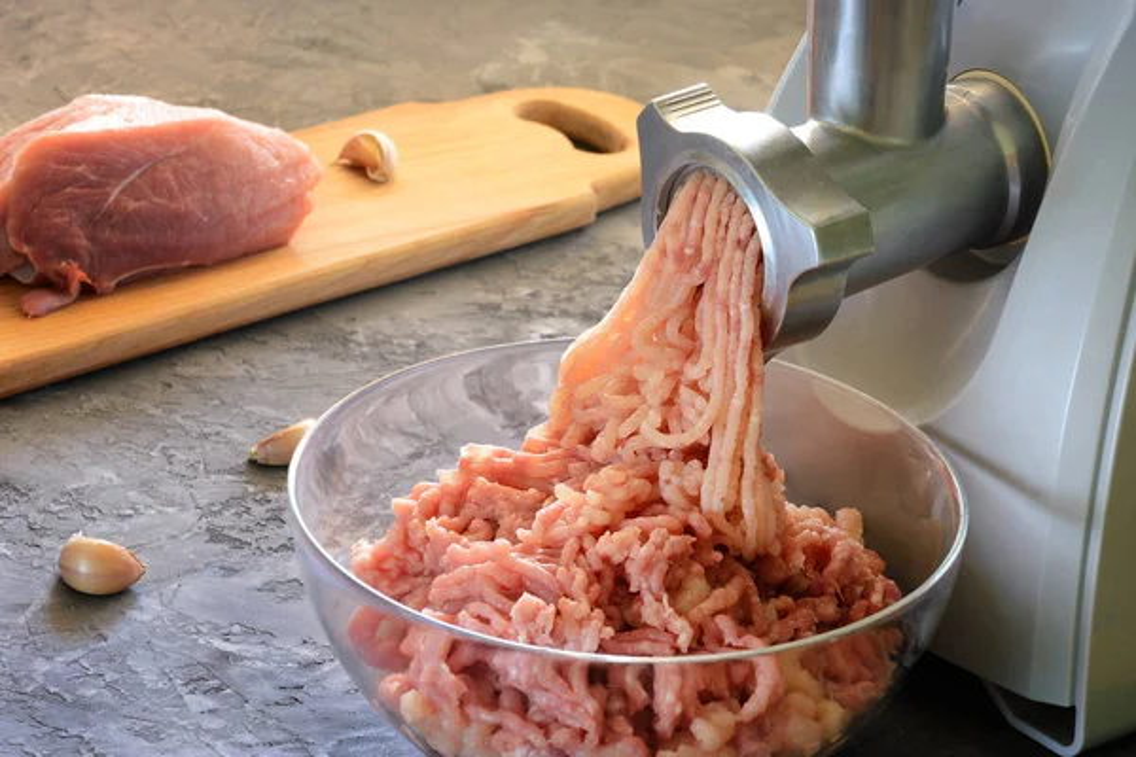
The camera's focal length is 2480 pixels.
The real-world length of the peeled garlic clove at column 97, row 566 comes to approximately 27 mm.
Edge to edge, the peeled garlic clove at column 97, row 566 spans 17 mm.
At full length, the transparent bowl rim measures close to 172 mm.
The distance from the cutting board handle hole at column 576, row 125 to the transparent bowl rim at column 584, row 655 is 625 mm.
